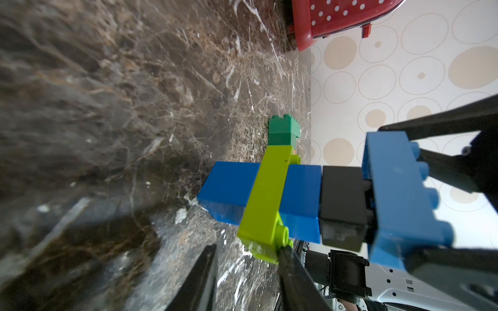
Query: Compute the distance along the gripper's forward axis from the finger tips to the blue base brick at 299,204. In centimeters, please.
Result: about 0.7 cm
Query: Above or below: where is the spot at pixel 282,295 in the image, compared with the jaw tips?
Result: below
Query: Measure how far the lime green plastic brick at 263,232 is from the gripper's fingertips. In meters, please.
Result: about 0.019 m
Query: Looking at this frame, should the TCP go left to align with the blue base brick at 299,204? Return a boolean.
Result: false
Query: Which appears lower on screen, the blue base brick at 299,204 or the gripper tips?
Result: the gripper tips
